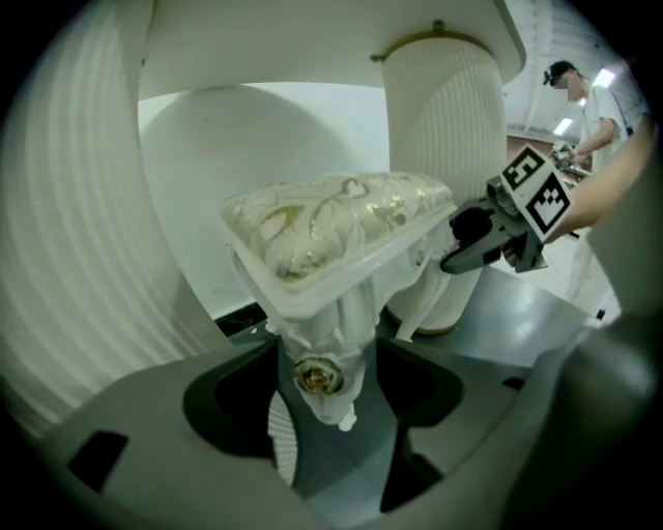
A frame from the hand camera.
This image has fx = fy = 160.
Operator: Which is farther away in this picture, the surface at (437, 174) or the surface at (279, 128)?
Robot: The surface at (279, 128)
Operator: From the camera, how far is the surface at (208, 260)?
Robot: 15.0 inches
Operator: camera to the surface at (244, 140) distance pls
Robot: 11.8 inches
Operator: Give the depth of the surface at (257, 168) relative to the camera.
Robot: 13.9 inches
Operator: I'd like the distance from the camera to the surface at (236, 154).
Robot: 12.2 inches
Operator: the depth at the surface at (382, 138)?
Robot: 20.3 inches
Operator: Please estimate how far the surface at (208, 260) lies from the surface at (236, 154).
Robot: 11.7 inches
